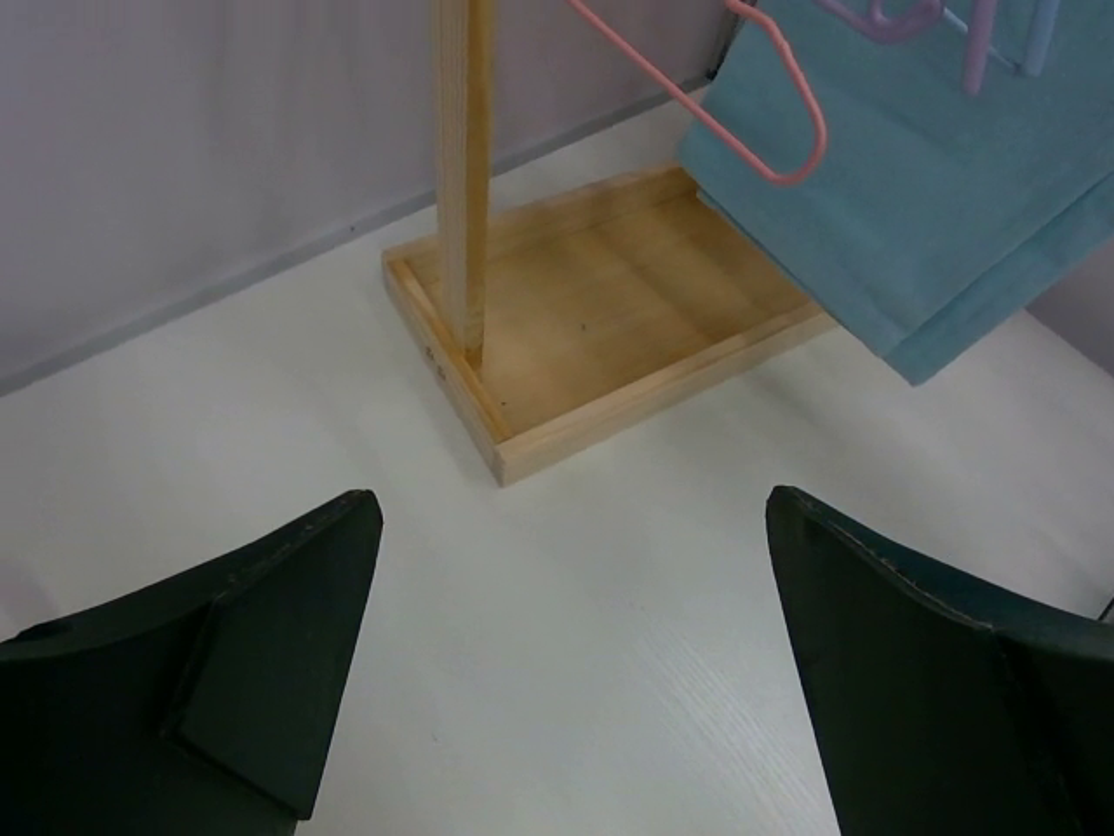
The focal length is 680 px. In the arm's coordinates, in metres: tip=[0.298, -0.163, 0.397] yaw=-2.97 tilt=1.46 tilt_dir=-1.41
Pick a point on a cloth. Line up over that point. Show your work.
Cloth: at (949, 201)
Going straight down, the gripper lands at: (514, 754)
Gap right in the picture ≈ 0.252 m
Gap up in the picture ≈ 0.289 m
Picture right, in the arm's axes = (cos(yaw), sin(yaw)) = (cos(-2.97), sin(-2.97)) = (-0.985, -0.171)
Picture up, in the arm's axes = (-sin(yaw), cos(yaw)) = (0.171, -0.985)
Move = gap right × picture right + gap up × picture up = 0.252 × (-0.985, -0.171) + 0.289 × (0.171, -0.985) = (-0.199, -0.328) m
Goal = tip + move = (0.298, -0.163) + (-0.199, -0.328) = (0.099, -0.491) m
Length of the move = √((-0.199)² + (-0.328)²) = 0.384 m
Lined up before the move (within 0.02 m)? 0.384 ≥ 0.02, so no
